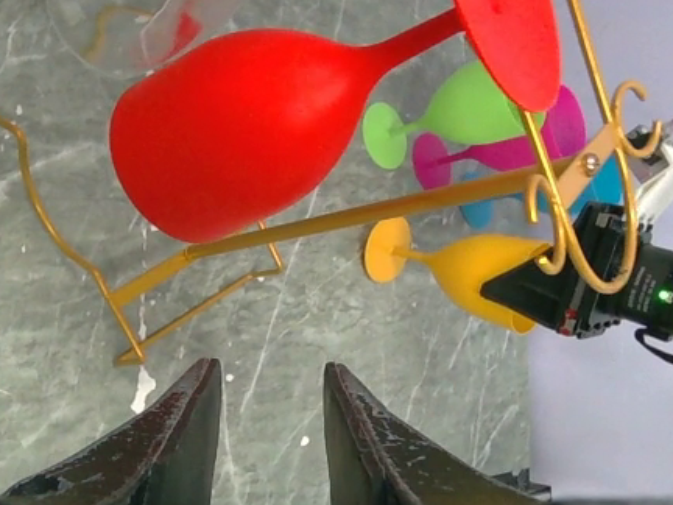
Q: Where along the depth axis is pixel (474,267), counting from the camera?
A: 54.4 cm.
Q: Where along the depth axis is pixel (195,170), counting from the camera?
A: 24.6 cm.
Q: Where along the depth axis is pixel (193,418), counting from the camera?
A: 10.2 cm.
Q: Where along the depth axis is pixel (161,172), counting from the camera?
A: 25.4 cm.
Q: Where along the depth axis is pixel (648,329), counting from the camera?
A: 44.6 cm.
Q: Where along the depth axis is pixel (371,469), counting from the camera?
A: 8.3 cm.
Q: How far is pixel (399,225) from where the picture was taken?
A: 68.2 cm.
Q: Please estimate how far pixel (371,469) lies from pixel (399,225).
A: 60.5 cm.
